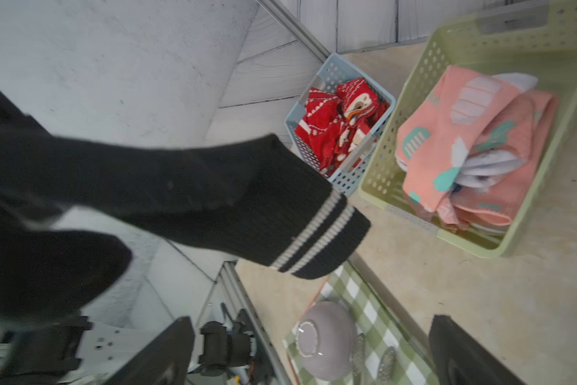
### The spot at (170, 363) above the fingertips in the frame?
No.

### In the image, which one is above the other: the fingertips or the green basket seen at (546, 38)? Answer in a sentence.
The green basket seen at (546, 38) appears above the fingertips in the image.

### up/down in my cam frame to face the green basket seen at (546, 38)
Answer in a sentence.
Per the wrist feed, pointing the jaws at the green basket needs a move up.

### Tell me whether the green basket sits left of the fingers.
No

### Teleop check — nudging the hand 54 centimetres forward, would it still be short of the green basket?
No

